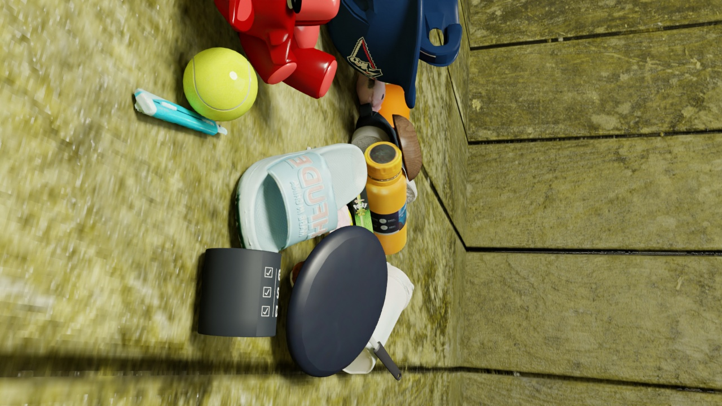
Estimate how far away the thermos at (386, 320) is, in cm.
87.8
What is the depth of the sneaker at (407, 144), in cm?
97.4
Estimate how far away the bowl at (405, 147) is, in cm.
86.9
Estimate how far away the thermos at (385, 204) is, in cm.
90.8
